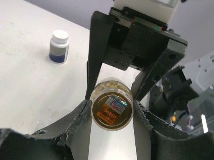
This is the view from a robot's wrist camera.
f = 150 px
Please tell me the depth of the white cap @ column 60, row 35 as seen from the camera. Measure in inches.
16.1

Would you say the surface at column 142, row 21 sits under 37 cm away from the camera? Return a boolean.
True

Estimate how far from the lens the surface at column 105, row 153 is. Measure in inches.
12.8

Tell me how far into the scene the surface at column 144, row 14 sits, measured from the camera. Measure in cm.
15.5

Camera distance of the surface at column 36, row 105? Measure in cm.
35.2

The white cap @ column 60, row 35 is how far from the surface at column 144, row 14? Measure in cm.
30.3

